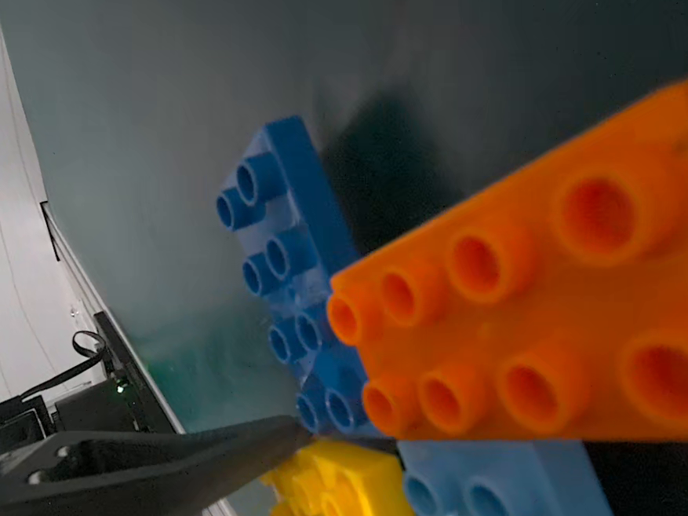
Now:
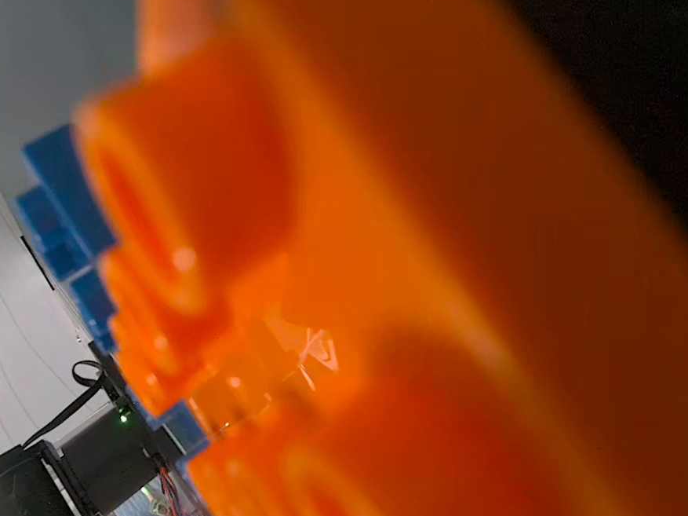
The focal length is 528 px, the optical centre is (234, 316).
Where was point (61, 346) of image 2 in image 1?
[53, 315]
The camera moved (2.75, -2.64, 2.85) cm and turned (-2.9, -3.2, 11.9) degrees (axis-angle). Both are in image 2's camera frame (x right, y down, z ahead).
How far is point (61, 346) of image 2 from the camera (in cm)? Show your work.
Match in image 1: (53, 315)
Lens distortion: small
Corrected for the turn = (53, 315) rotated by (2.9, 3.2, -11.9) degrees = (86, 322)
Parallax in x = 86 - 61 = 25 px
Pixels from centre = 86 - 234 = -148 px
Depth = (focal length * move right - pixels from centre * move ahead) / parallax = (528 * 2.75 - (-148) * 2.85) / 25 = (1452 - (-421.8)) / 25 = 1873.8 / 25 = 75.0 cm
